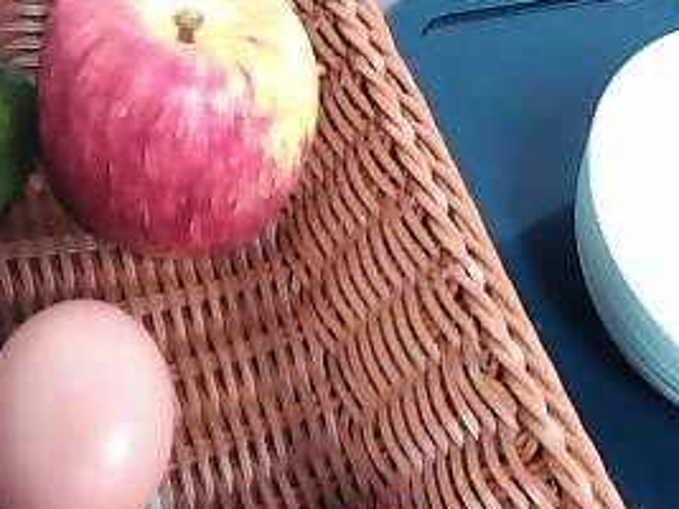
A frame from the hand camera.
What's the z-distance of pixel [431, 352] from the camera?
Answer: The depth is 294mm.
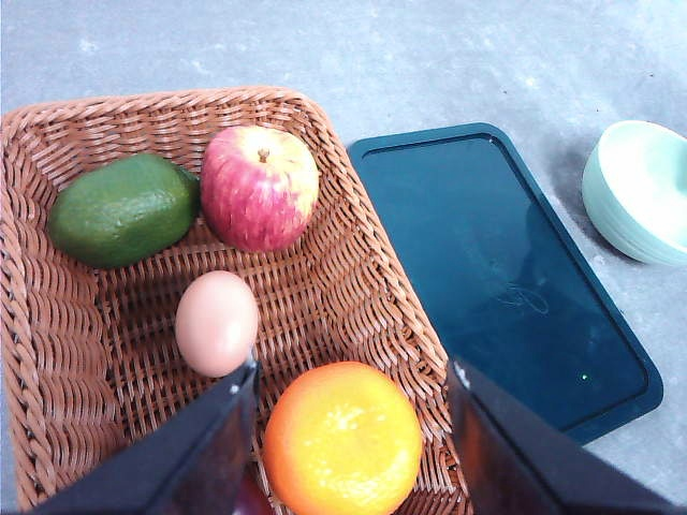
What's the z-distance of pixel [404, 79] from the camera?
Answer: The depth is 472mm.
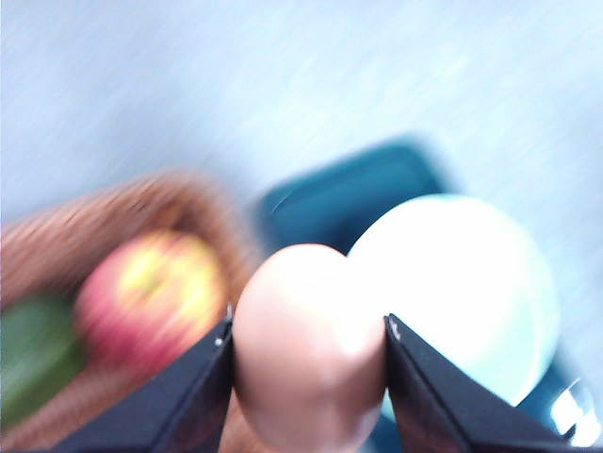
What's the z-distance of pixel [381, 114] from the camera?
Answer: The depth is 407mm.
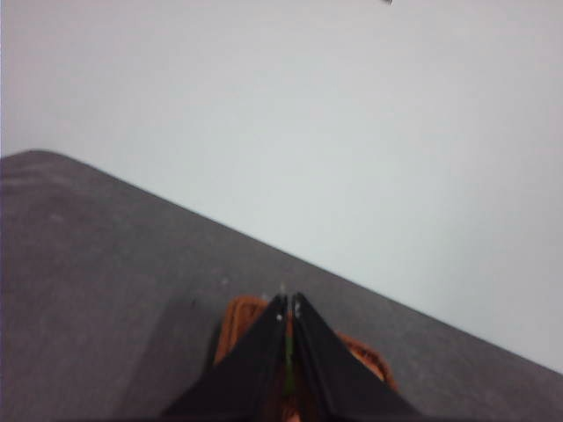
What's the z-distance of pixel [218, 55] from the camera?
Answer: The depth is 673mm.
